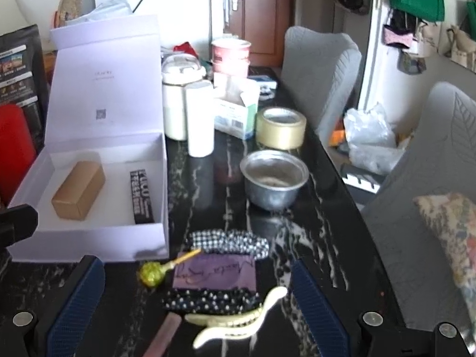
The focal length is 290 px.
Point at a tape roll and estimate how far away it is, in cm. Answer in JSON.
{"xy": [280, 127], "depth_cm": 52.4}
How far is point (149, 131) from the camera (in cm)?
48.4
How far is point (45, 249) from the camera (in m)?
0.321
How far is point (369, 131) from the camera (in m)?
1.757
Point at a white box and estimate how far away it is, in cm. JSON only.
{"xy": [106, 89], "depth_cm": 49.8}
